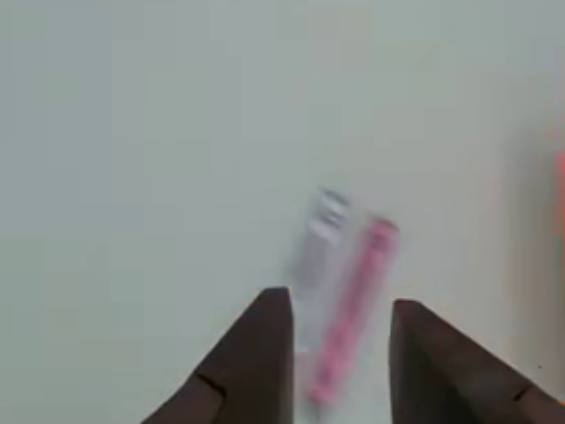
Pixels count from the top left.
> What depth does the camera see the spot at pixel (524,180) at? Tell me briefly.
307mm.
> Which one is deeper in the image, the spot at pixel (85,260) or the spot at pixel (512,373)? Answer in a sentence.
It's the spot at pixel (85,260).
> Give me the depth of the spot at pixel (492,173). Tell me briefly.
307mm from the camera.
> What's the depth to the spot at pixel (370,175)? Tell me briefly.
Estimated at 302mm.
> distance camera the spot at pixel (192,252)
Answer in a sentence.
It's about 290mm away.
